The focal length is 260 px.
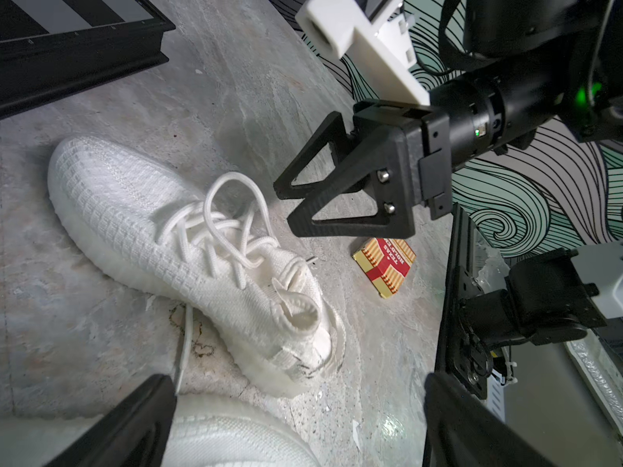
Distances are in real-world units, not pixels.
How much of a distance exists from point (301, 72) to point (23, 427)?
53.2cm

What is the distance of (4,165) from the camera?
0.167m

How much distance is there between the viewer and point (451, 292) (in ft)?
1.437

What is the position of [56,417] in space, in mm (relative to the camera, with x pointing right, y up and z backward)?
(-140, -94, -134)

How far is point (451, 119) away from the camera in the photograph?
7.17 inches

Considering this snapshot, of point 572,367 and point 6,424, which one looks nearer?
point 6,424

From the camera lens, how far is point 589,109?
180mm

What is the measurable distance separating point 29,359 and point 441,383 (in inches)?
8.17

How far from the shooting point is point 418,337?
344 mm

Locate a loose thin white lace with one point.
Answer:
[188,333]

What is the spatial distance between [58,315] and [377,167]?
213 mm

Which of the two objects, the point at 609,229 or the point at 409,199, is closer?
the point at 409,199

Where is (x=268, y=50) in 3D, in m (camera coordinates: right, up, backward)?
(-0.074, 0.291, -0.448)

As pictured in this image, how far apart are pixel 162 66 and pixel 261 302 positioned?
0.287 meters

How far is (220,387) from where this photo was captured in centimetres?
18.5

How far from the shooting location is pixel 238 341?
180 millimetres

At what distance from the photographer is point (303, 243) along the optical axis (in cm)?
29.8

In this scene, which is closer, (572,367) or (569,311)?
(569,311)
